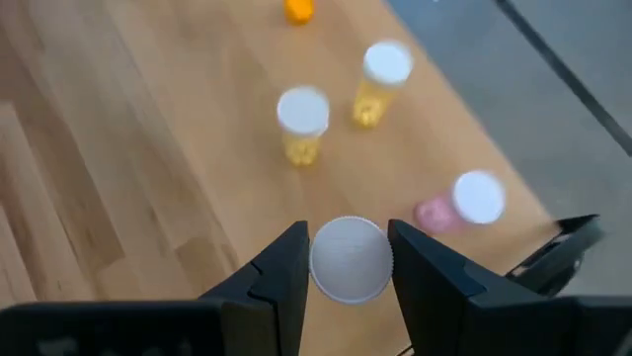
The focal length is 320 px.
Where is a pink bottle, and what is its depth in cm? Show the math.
Position in the image: (470, 206)
Endpoints: (454, 183), (464, 226)
Span in the image = sqrt((464 - 454)^2 + (226 - 183)^2) = 44 px
Real span: about 2.3 cm
Depth = focal length * real span / span in the image = 320 * 2.3 / 44 = 16.7 cm
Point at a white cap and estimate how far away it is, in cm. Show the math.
Position in the image: (350, 253)
Endpoints: (351, 217), (351, 304)
Span in the image = 304 - 217 = 87 px
Real span: about 2.6 cm
Depth = focal length * real span / span in the image = 320 * 2.6 / 87 = 9.6 cm
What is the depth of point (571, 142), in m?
1.42
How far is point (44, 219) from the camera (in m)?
0.33
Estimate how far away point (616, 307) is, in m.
0.04
